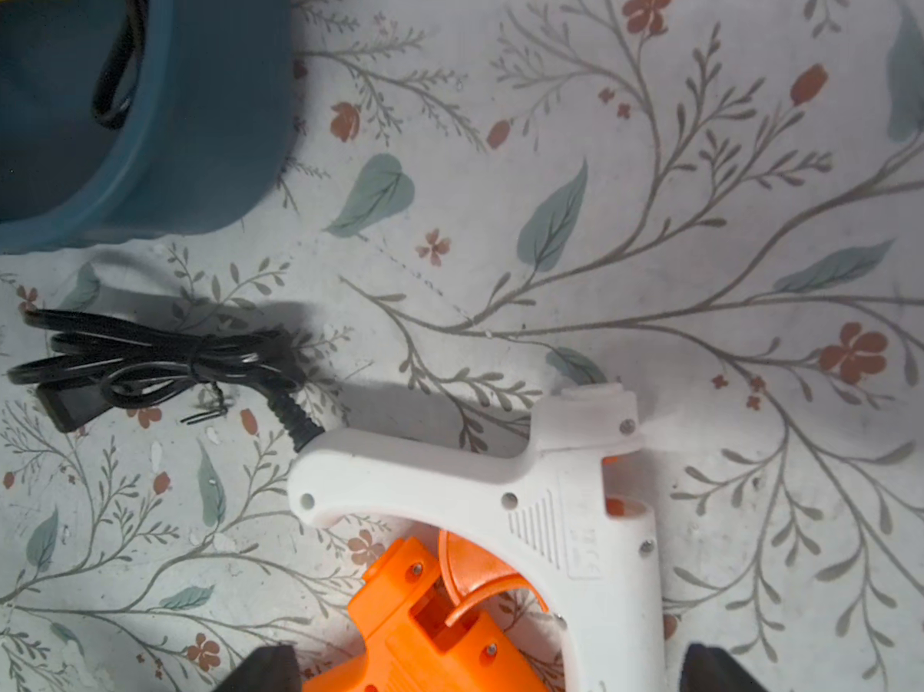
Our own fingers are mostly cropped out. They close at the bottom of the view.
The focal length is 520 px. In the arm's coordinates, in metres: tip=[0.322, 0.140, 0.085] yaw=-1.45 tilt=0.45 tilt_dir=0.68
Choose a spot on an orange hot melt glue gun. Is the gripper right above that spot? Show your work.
Orange hot melt glue gun: pixel (440, 685)
Going straight down, the gripper lands at: (537, 559)
Error right in the image ≈ -0.030 m
Error up in the image ≈ -0.043 m
Image right, in the arm's axes = (cos(yaw), sin(yaw)) = (cos(-1.45), sin(-1.45)) = (0.121, -0.993)
Image up, in the arm's axes = (-sin(yaw), cos(yaw)) = (0.993, 0.121)
Move = error right × image right + error up × image up = -0.030 × (0.121, -0.993) + (-0.043) × (0.993, 0.121) = (-0.046, 0.025) m
Goal = tip + move = (0.322, 0.140) + (-0.046, 0.025) = (0.276, 0.165) m
Length of the move = √((-0.046)² + 0.025²) = 0.052 m
Lined up (within 0.02 m)? 0.052 ≥ 0.02, so no
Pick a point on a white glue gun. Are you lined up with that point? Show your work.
White glue gun: pixel (573, 538)
Going straight down, the gripper lands at: (537, 559)
Error right in the image ≈ 0.010 m
Error up in the image ≈ 0.006 m
Image right, in the arm's axes = (cos(yaw), sin(yaw)) = (cos(-1.45), sin(-1.45)) = (0.121, -0.993)
Image up, in the arm's axes = (-sin(yaw), cos(yaw)) = (0.993, 0.121)
Move = error right × image right + error up × image up = 0.010 × (0.121, -0.993) + 0.006 × (0.993, 0.121) = (0.007, -0.009) m
Goal = tip + move = (0.322, 0.140) + (0.007, -0.009) = (0.329, 0.131) m
Length of the move = √(0.007² + (-0.009)²) = 0.011 m
Lined up (within 0.02 m)? 0.011 < 0.02, so yes
